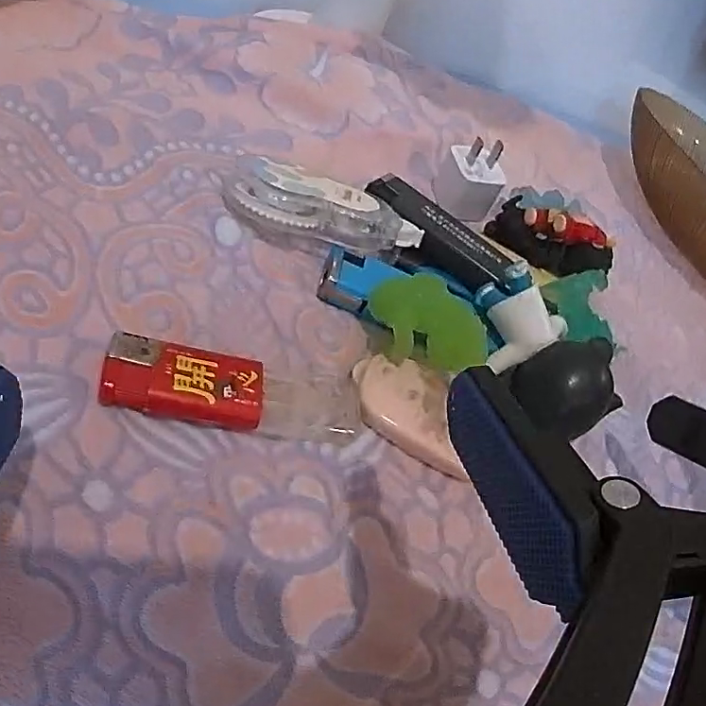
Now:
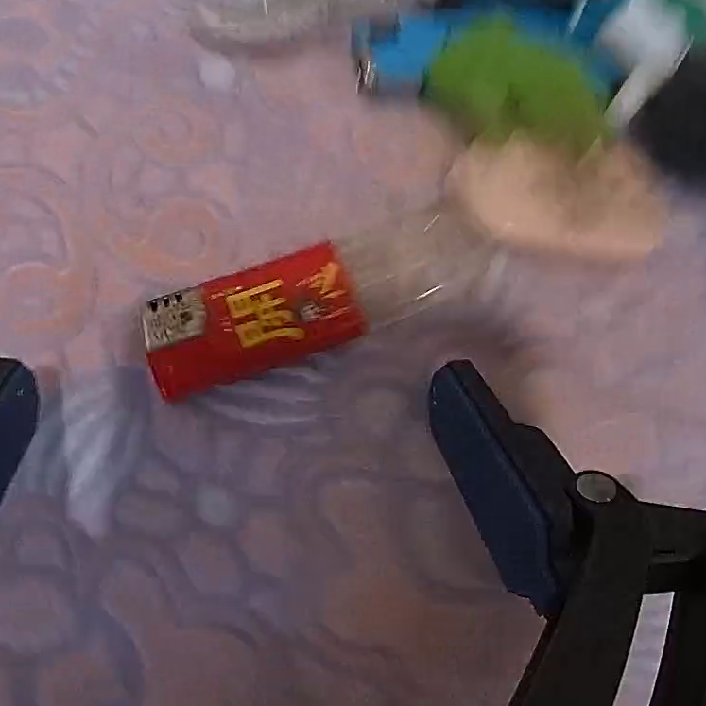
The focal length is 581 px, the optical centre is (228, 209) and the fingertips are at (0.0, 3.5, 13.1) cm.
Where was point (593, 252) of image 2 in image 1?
[436, 458]
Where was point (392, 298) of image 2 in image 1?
[285, 419]
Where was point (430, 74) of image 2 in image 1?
[369, 300]
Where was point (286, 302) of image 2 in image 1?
[214, 378]
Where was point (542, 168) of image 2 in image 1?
[419, 388]
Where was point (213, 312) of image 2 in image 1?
[164, 357]
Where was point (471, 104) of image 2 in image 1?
[388, 327]
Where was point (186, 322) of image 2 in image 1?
[143, 354]
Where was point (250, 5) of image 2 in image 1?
[272, 200]
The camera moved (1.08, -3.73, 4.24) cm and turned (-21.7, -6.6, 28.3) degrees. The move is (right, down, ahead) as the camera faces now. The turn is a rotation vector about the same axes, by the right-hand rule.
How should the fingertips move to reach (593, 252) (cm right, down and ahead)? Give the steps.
Match in image 1: (436, 458)
Lens distortion: noticeable, but triangulation still works here
Without the rotation = (436, 458) rotated by (21.7, 6.6, -28.3) degrees = (542, 97)
Disparity in y = 97 - 252 = -155 px
Pixels from centre = 97 - 209 = -112 px
Depth = (focal length * move down - pixels from centre * move ahead) / disparity = (581 * (-3.73) - (-112) * 4.24) / (-155) = (-2167.13 - (-474.88)) / (-155) = -1692.25 / (-155) = 10.9 cm
Right of the camera ≈ 8.0 cm
Down from the camera ≈ 1.0 cm
Offset = (right, down, depth) - fingertips = (8.0, 1.0, 10.9) - (0.0, 3.5, 13.1) = (8.0, -2.5, -2.2) cm
Would the fingertips close on that exact spot? no
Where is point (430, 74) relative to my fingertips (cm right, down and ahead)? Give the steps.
Match in image 1: (369, 300)
Lens distortion: too large to triangulate
Depth by eye ≈ 13.1 cm
Right of the camera ≈ 4.9 cm
Down from the camera ≈ -3.3 cm
Offset = (right, down, depth) - fingertips = (4.9, -3.3, 13.1) - (0.0, 3.5, 13.1) = (4.9, -6.8, 0.0) cm
Would the fingertips close on that exact spot? no
